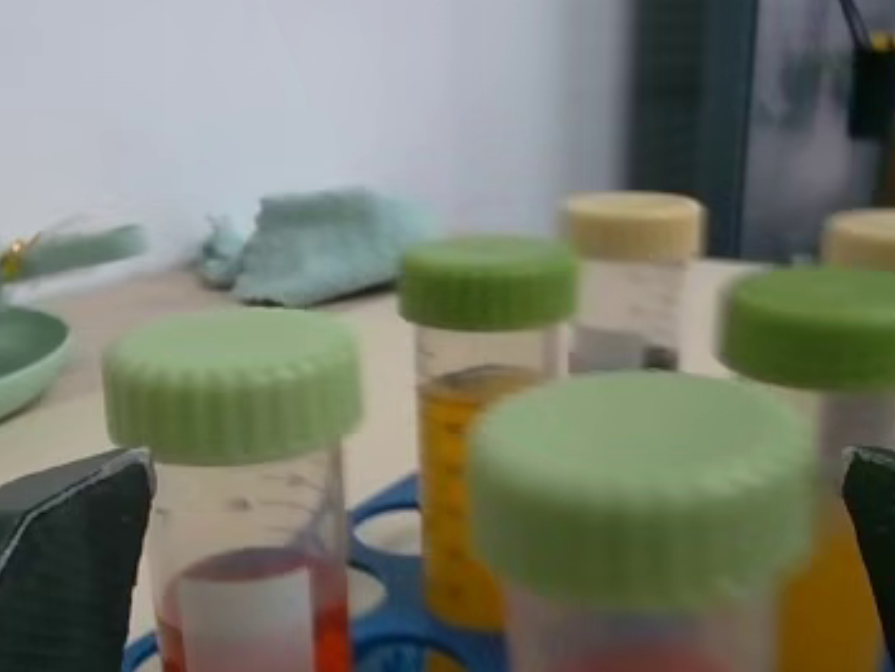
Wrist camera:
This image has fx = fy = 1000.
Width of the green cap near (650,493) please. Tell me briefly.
About 3 cm across.
